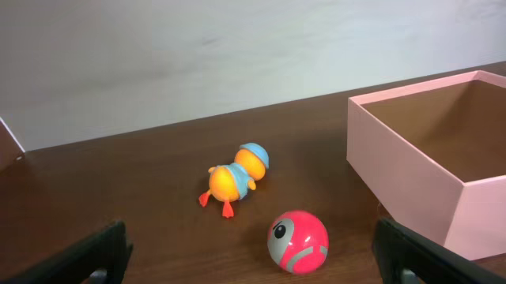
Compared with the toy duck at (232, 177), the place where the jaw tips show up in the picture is lower.
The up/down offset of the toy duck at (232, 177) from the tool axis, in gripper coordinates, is 0.117 m down.
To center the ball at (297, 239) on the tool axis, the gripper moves 0.039 m right and 0.103 m down.
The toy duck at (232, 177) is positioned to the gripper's left.
